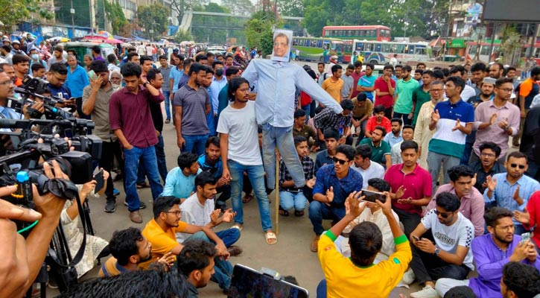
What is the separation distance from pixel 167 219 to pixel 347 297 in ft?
5.10

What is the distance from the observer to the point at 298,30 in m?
64.0

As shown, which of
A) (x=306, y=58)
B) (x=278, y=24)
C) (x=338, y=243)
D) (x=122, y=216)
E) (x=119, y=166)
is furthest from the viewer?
(x=306, y=58)

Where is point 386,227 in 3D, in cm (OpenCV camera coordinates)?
(108, 73, 360)

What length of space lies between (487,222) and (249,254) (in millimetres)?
2149

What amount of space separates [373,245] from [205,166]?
9.21 feet

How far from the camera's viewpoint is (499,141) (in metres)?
4.84

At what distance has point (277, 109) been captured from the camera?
385 cm

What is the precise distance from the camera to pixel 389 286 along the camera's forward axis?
89.0 inches

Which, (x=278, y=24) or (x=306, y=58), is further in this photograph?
(x=306, y=58)

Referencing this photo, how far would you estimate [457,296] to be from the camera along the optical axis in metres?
2.50

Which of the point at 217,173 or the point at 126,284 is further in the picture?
the point at 217,173

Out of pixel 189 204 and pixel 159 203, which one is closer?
pixel 159 203

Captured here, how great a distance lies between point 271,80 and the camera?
385 cm

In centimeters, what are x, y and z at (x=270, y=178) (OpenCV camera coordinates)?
(0, 34, 441)

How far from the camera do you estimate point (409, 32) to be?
173 ft

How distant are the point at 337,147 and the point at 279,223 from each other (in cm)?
123

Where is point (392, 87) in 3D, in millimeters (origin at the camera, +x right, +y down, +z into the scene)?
(2593, -1305, 8219)

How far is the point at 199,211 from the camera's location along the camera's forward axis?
3.75m

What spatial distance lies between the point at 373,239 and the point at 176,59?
7.20 m

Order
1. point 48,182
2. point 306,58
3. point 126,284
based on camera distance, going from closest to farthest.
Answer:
1. point 126,284
2. point 48,182
3. point 306,58

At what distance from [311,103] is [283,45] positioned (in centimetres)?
444

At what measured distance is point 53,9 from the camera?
3859 cm
